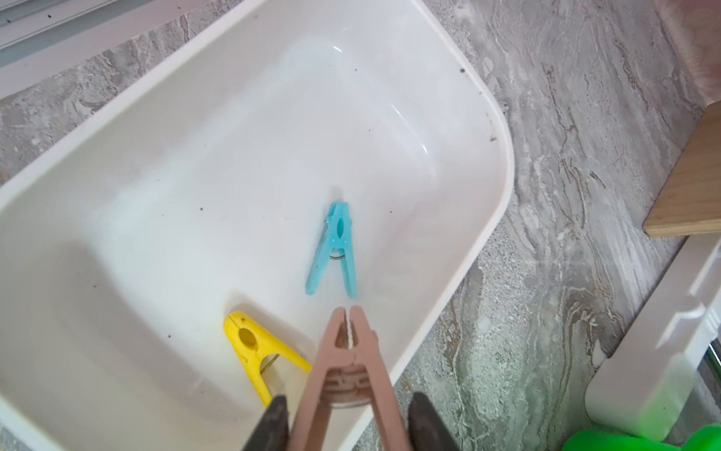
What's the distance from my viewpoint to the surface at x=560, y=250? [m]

The depth is 0.310 m.

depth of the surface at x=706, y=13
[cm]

About 39.2 cm.

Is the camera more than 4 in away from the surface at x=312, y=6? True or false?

True.

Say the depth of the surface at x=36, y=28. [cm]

19.8 cm.

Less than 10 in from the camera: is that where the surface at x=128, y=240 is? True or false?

True.

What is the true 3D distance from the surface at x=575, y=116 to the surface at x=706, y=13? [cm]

Straight line: 22.6 cm.

